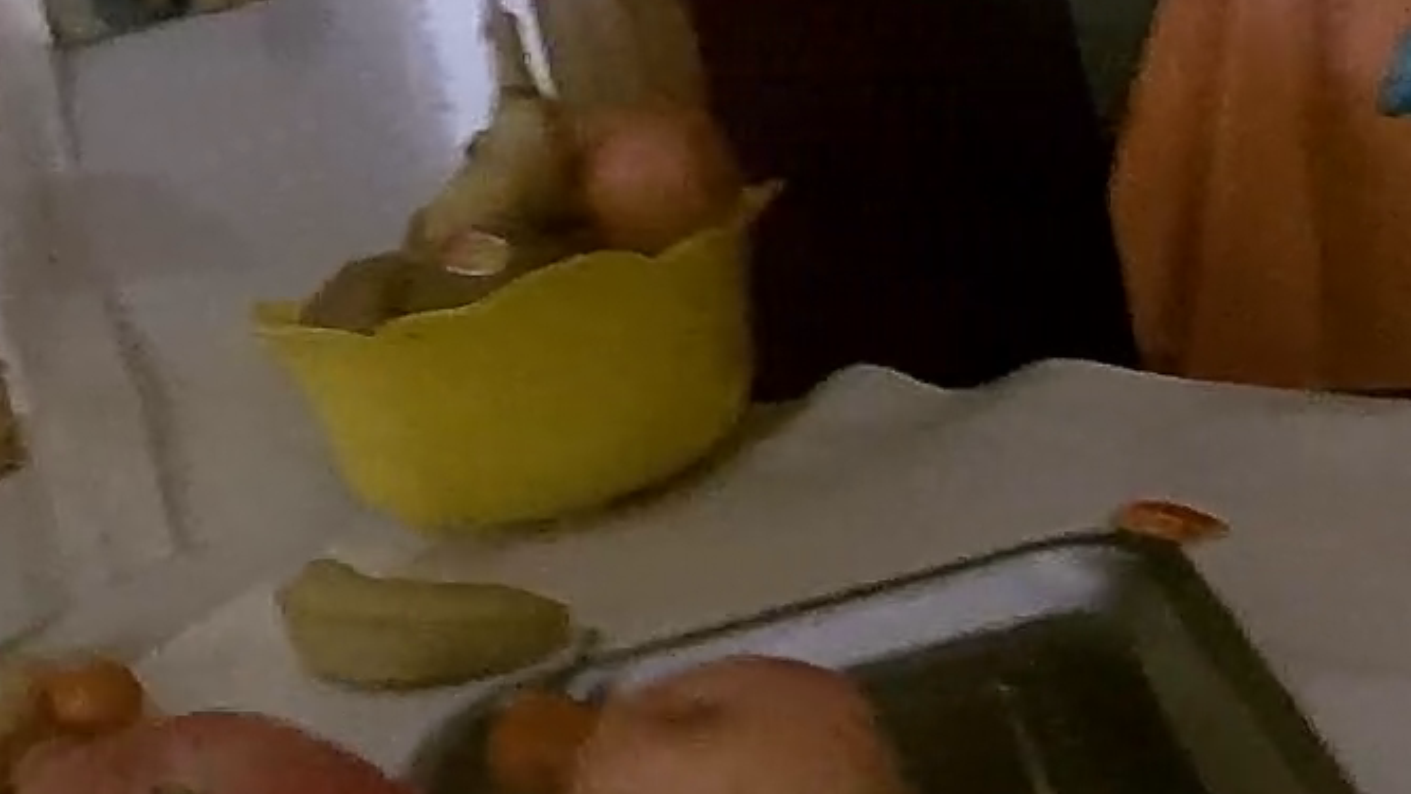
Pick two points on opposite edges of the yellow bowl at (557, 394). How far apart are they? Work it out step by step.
True size ≈ 16.5 cm
Opposite edges: (321, 432), (750, 333)
Apparent size = √((750 - 321)² + (432 - 333)²) = 440 px
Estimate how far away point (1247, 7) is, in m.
0.721
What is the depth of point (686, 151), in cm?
53.5
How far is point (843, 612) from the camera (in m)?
0.416
